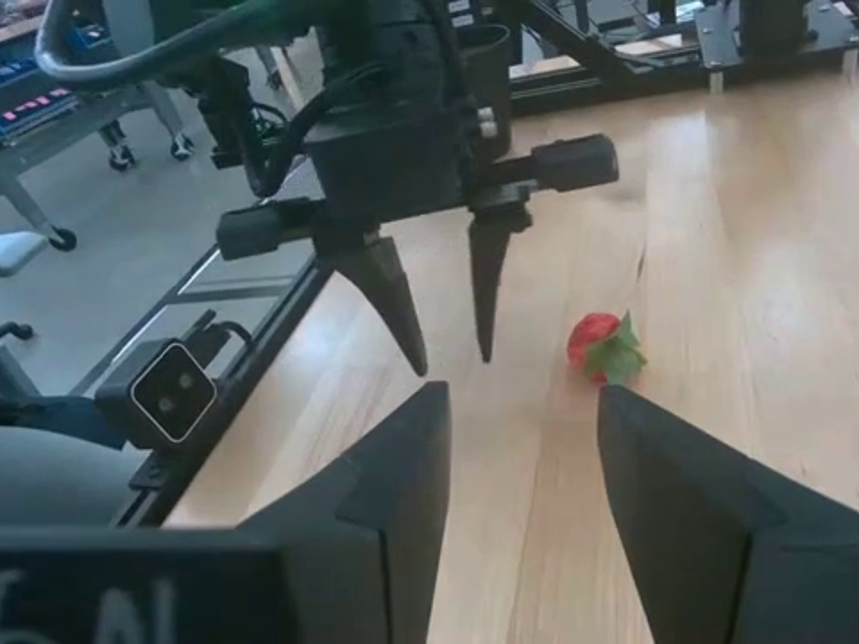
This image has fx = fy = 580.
**Question:** I want to know how far the strawberry near (600, 344) is from the camera.
**Answer:** About 28.7 cm.

**Question:** In order to align with the strawberry near (600, 344), should the arm translate left or right?
**Answer:** Right.

